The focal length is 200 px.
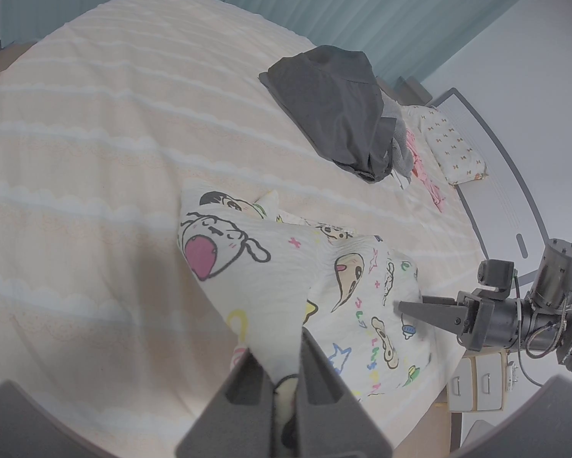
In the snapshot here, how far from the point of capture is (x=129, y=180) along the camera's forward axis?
145 mm

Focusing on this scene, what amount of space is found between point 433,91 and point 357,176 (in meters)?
1.817

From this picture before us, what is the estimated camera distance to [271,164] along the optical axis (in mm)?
244

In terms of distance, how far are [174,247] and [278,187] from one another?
136mm

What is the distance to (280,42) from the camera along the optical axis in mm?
514

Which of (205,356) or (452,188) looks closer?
(205,356)

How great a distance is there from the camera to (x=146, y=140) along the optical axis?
0.165 meters

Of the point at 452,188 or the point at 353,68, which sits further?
the point at 452,188

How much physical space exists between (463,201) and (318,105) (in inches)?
55.74

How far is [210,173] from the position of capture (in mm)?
192

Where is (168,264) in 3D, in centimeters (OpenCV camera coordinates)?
(-9.0, 2.8, 13.8)

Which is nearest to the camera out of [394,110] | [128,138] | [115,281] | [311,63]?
[115,281]

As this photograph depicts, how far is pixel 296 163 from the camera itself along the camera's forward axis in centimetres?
27.2

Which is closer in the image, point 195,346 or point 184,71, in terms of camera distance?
point 195,346

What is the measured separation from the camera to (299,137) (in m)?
0.303

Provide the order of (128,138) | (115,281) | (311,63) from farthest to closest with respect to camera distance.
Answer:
(311,63) > (128,138) > (115,281)

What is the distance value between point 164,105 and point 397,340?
0.366 metres

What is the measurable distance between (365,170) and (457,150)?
1240 mm

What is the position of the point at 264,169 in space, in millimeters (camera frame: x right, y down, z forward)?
(-26, -72, 233)

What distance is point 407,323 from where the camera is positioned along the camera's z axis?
0.180 metres

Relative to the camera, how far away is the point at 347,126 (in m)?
0.291

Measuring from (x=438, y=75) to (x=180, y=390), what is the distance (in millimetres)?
2278

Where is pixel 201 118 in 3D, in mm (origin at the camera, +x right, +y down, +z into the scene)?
(-105, -139, 216)
